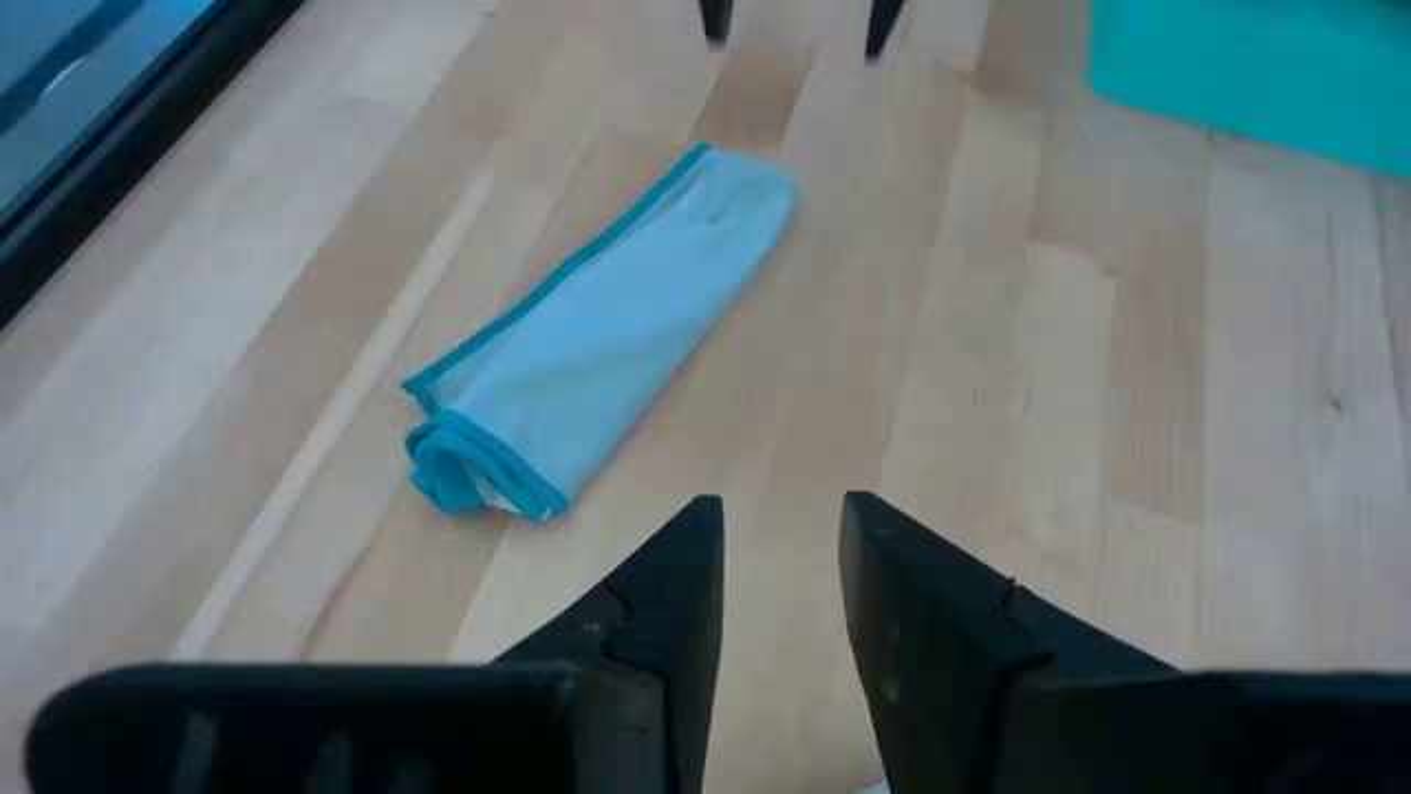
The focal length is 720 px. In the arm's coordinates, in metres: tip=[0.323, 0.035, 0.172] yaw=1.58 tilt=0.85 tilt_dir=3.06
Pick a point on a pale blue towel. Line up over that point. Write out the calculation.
Pale blue towel: pixel (536, 395)
Spot straight below the gripper: (695, 684)
Error right in the image ≈ -0.071 m
Error up in the image ≈ 0.118 m
Image right, in the arm's axes = (cos(yaw), sin(yaw)) = (cos(1.58), sin(1.58)) = (-0.009, 1.000)
Image up, in the arm's axes = (-sin(yaw), cos(yaw)) = (-1.000, -0.009)
Move = error right * image right + error up * image up = -0.071 * (-0.009, 1.000) + 0.118 * (-1.000, -0.009) = (-0.117, -0.072) m
Target = tip + move = (0.323, 0.035) + (-0.117, -0.072) = (0.206, -0.037) m
Distance to move = sqrt((-0.117)^2 + (-0.072)^2) = 0.137 m
Already lined up (within 0.02 m)? 0.137 >= 0.02, so no
